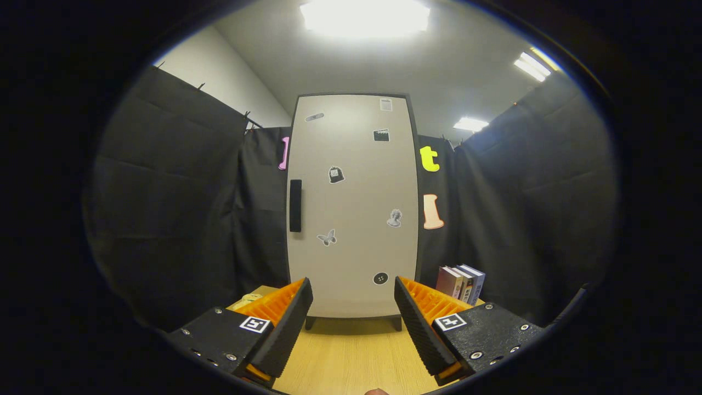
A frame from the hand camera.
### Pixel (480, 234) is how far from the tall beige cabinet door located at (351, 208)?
106.1 centimeters

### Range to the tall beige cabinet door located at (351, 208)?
45.8 centimeters

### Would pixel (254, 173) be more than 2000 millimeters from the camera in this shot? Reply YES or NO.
NO

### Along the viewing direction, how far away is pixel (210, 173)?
81.9 centimeters

